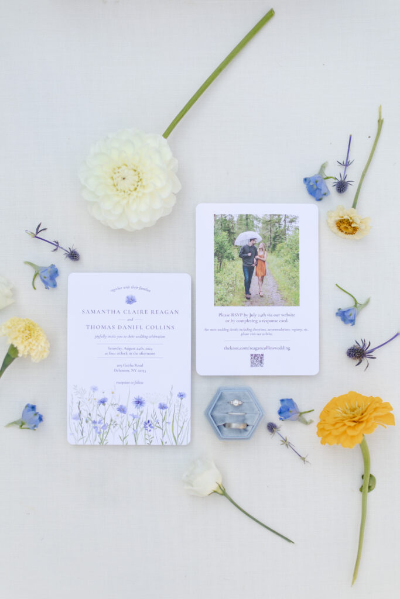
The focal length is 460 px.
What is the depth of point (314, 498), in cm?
48.5
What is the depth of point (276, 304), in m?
0.489
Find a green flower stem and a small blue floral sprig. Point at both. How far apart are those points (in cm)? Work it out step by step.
Green flower stem: at (363, 503), depth ≈ 47.2 cm
Small blue floral sprig: at (343, 181), depth ≈ 49.1 cm
Offset across the image ≈ 33.5 cm
Depth offset = 49.1 - 47.2 = 1.9 cm
Straight-line distance = √(offset across the image² + depth offset²) = √(33.5² + 1.9²) = 33.6 cm
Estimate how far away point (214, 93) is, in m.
0.486
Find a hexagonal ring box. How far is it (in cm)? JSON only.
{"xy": [234, 413], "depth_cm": 47.5}
